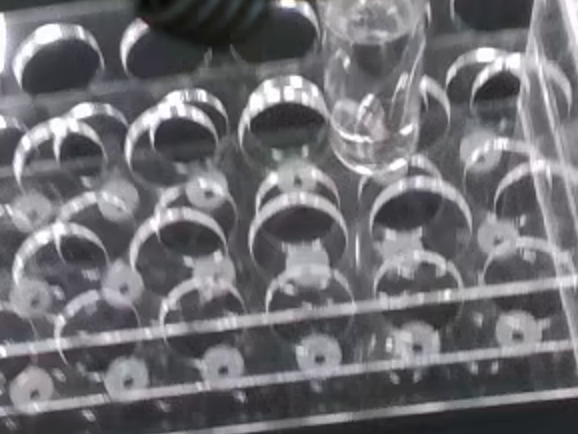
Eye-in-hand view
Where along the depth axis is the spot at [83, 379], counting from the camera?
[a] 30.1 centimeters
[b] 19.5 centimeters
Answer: a
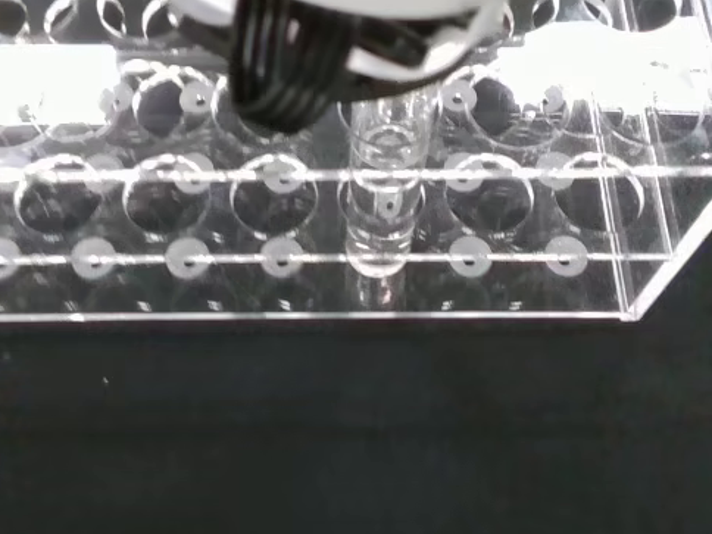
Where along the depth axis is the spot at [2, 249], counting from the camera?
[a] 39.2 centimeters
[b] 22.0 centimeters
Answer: b
